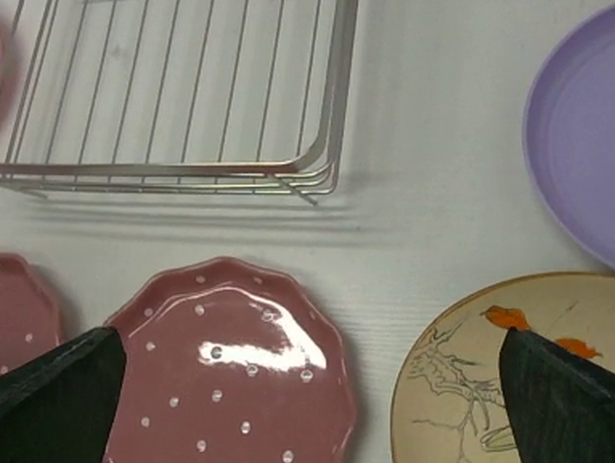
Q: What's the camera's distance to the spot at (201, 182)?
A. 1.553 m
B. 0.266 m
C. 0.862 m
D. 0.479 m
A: D.
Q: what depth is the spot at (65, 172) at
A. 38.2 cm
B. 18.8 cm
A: A.
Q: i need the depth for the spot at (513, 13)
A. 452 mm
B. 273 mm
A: A.
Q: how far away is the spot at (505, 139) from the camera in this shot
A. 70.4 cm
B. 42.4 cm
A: B.
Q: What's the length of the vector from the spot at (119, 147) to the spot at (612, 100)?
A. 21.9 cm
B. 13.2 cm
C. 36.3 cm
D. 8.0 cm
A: C.
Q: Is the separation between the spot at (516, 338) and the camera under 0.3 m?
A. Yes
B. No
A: A.
